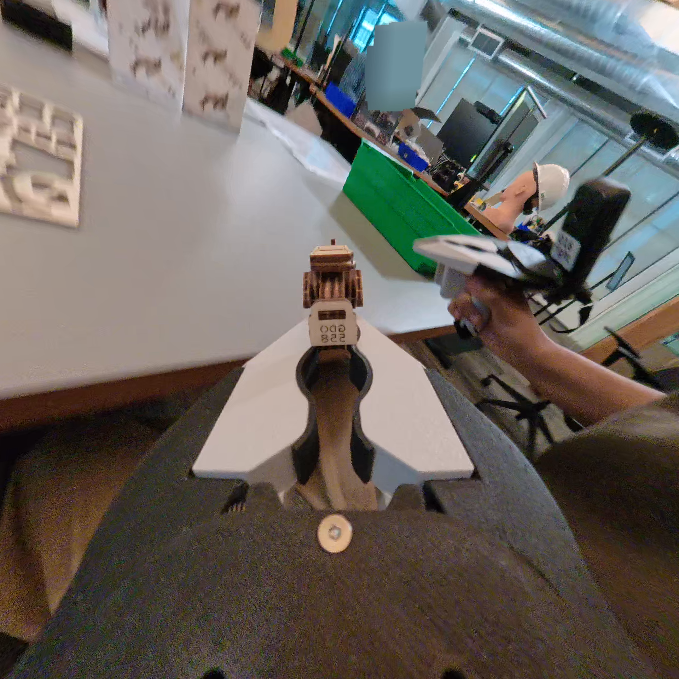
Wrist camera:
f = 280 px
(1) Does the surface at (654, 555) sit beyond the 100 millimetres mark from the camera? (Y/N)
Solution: Y
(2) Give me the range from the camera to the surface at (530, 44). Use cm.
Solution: 438.4 centimetres
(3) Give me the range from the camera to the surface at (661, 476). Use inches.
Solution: 7.5 inches
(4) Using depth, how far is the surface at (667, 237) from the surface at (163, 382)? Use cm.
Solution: 763.0 centimetres
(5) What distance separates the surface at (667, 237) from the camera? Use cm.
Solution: 488.1 centimetres
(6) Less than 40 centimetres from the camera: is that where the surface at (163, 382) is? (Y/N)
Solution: Y
